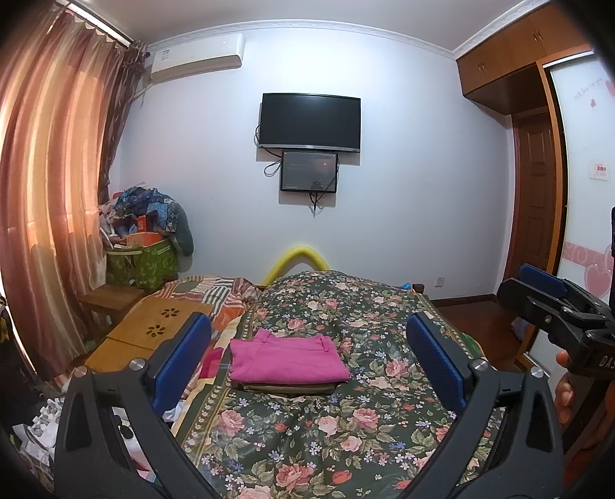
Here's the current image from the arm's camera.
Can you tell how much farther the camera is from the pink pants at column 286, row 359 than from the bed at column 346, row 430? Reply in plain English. Close to 17.7 centimetres.
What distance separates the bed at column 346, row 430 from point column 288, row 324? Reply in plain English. Approximately 46.5 centimetres.
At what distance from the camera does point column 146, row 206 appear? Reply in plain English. Approximately 138.5 centimetres.
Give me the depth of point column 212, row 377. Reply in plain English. 47.8 centimetres, roughly.
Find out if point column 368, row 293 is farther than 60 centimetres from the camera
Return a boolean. True
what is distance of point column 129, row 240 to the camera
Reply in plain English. It's about 126.8 centimetres away.
